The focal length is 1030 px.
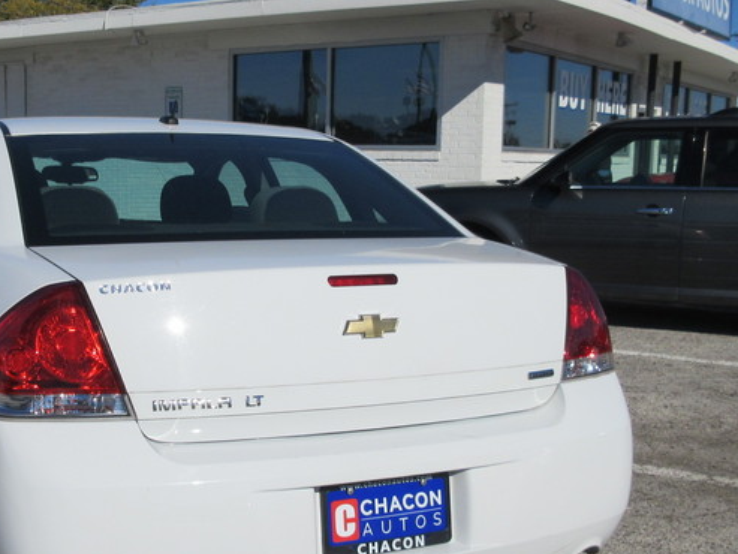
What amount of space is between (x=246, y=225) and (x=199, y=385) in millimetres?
864

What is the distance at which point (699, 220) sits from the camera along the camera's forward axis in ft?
27.3

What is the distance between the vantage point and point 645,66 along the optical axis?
55.7ft

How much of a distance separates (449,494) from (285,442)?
1.45 ft

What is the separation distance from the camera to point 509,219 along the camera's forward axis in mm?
8916

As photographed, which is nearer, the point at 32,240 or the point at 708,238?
the point at 32,240

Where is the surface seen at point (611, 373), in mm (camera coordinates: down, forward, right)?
(277, 3060, 687)

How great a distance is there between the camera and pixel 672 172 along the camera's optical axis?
8589 millimetres

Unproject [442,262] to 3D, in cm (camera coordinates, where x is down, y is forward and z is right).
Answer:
(-4, 277, 19)

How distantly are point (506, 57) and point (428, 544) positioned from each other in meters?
10.7

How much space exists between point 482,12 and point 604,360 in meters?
9.67

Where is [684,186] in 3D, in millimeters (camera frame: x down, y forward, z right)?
(-709, 8500, 2457)

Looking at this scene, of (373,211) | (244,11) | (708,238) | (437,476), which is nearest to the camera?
(437,476)

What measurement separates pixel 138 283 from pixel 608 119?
14.4m

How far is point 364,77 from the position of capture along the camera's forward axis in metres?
13.1

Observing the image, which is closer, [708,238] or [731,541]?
[731,541]

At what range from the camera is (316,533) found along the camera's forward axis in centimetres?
240

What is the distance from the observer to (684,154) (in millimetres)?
8538

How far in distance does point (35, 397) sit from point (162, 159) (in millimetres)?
1313

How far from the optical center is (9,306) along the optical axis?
2389 millimetres

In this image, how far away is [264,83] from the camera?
1392 centimetres

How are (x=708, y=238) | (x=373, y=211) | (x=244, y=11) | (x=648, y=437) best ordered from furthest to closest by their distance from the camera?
(x=244, y=11), (x=708, y=238), (x=648, y=437), (x=373, y=211)

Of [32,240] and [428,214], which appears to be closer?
[32,240]
